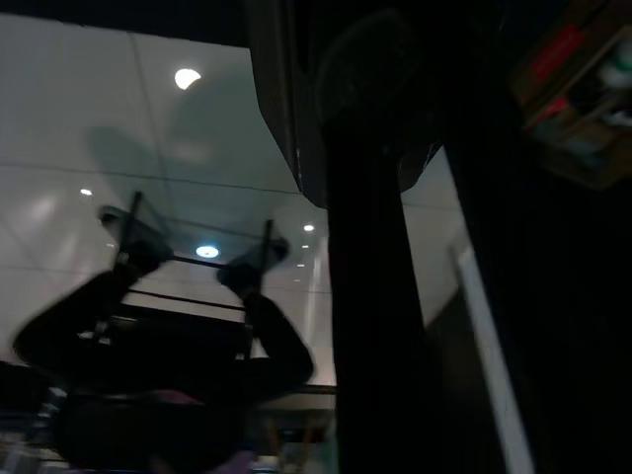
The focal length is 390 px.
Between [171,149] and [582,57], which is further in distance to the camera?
[171,149]

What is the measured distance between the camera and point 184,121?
0.778 meters

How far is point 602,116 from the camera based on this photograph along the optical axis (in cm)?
59.8

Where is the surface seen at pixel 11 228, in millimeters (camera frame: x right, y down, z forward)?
(-772, -39, 971)

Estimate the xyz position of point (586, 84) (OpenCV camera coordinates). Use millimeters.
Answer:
(375, -225, 550)

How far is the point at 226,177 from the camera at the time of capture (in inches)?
34.32

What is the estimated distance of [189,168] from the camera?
0.853 m

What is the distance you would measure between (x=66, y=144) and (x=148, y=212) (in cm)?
22.2

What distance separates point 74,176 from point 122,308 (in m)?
0.325

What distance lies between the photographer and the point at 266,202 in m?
0.935

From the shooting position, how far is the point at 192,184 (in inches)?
34.81

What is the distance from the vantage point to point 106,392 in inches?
30.00

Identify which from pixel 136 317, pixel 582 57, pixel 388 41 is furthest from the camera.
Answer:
pixel 136 317

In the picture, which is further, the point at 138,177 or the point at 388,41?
the point at 138,177

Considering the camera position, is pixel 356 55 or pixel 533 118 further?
pixel 533 118

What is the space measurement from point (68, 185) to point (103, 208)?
88 millimetres

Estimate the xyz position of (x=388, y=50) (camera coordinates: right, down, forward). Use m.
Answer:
(0.013, -0.036, 0.073)

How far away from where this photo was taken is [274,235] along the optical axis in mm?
1030

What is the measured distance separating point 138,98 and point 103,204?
0.305m

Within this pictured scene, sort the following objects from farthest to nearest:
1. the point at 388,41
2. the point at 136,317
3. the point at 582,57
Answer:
the point at 136,317
the point at 582,57
the point at 388,41

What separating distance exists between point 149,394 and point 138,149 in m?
0.502

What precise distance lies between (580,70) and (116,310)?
879 millimetres

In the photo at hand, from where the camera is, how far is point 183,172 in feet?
2.825
